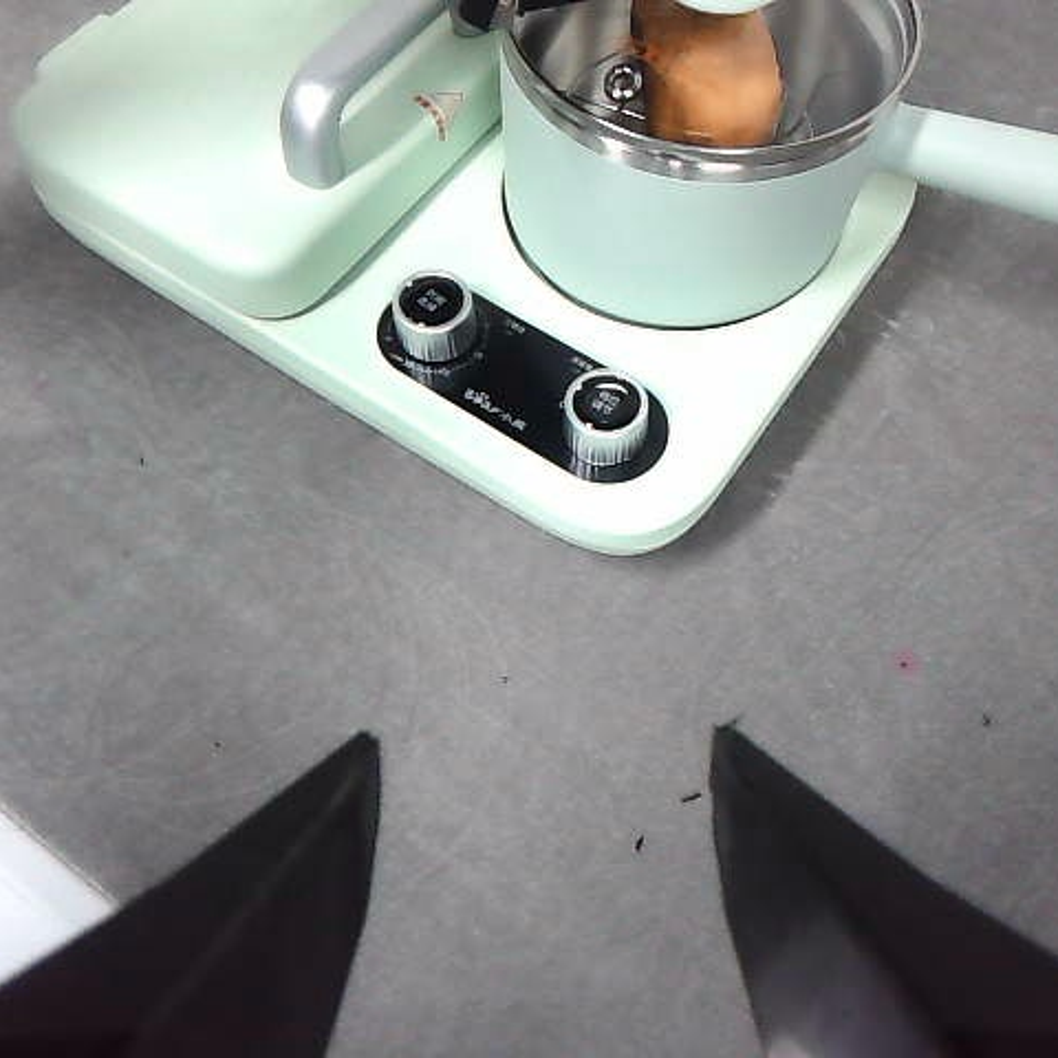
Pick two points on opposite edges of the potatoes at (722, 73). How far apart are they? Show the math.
True size ~ 5.3 cm
Edge pixels: (644, 73), (781, 73)
Size in the image = 781 - 644 = 137 px
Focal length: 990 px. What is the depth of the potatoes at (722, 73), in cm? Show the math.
Distance = focal length * true size / size in the image = 990 * 5.3 / 137 = 38.3 cm
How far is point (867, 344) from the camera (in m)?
0.485
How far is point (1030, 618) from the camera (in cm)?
42.0
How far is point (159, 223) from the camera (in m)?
0.409
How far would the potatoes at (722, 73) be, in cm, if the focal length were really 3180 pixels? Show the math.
Distance = focal length * true size / size in the image = 3180 * 5.3 / 137 = 123.0 cm
